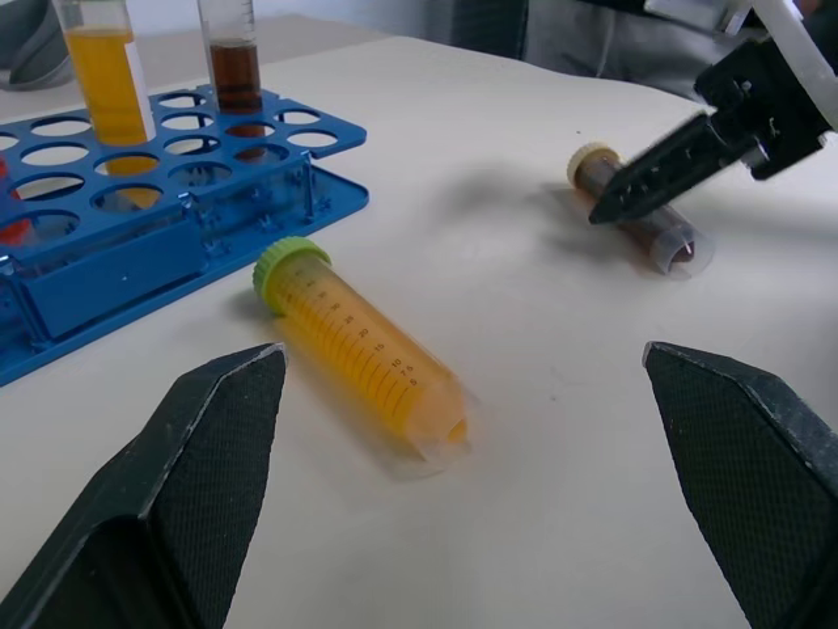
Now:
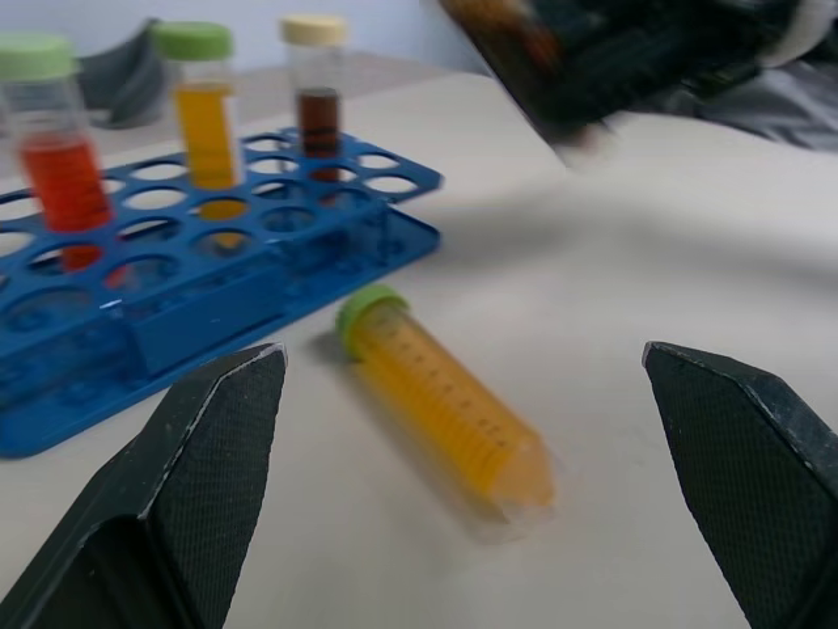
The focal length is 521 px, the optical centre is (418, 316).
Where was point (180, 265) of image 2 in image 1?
[81, 220]
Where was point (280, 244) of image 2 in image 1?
[191, 197]
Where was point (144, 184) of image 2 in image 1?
[43, 140]
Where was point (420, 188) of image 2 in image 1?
[343, 142]
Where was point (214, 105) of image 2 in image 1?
[117, 55]
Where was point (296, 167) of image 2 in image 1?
[211, 122]
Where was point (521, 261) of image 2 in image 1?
[447, 216]
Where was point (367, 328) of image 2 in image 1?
[284, 280]
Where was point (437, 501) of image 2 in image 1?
[355, 442]
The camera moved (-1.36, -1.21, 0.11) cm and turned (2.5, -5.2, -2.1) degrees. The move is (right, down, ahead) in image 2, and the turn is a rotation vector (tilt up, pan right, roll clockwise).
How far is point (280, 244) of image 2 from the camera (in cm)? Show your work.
In image 1: (191, 197)
Lens distortion: small
Corrected for the turn = (191, 197) rotated by (-2.5, 5.2, 2.1) degrees = (251, 217)
Disparity in x = 251 - 280 = -29 px
Pixels from centre = 251 - 418 = -167 px
Depth = (focal length * move right - pixels from centre * move ahead) / disparity = (521 * (-1.36) - (-167) * 0.11) / (-29) = (-708.56 - (-18.37)) / (-29) = -690.19 / (-29) = 23.8 cm
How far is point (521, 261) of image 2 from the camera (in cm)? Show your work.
In image 1: (447, 216)
Lens distortion: small
Corrected for the turn = (447, 216) rotated by (-2.5, 5.2, 2.1) degrees = (498, 241)
Disparity in x = 498 - 521 = -23 px
Pixels from centre = 498 - 418 = 80 px
Depth = (focal length * move right - pixels from centre * move ahead) / disparity = (521 * (-1.36) - 80 * 0.11) / (-23) = (-708.56 - 8.8) / (-23) = -717.36 / (-23) = 31.2 cm
